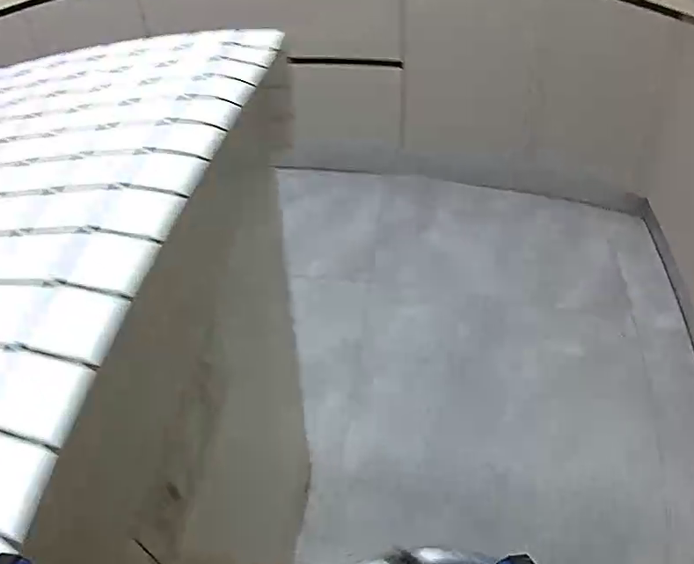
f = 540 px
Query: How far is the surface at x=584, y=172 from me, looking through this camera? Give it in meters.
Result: 1.68
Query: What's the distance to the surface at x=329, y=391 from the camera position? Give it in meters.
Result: 1.22
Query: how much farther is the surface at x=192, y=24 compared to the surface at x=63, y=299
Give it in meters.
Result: 1.27
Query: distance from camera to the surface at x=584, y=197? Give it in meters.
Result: 1.75
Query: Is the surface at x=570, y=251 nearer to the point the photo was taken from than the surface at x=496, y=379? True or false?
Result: false
